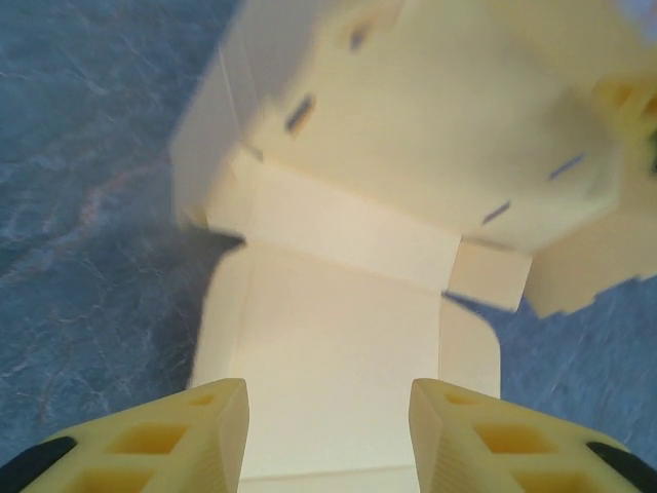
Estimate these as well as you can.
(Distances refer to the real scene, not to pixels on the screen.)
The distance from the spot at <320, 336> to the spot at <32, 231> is 14.3 cm.
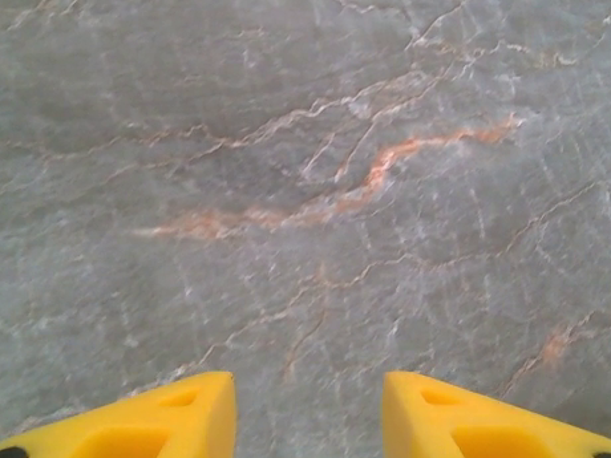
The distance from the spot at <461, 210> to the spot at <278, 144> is 8.6 cm.
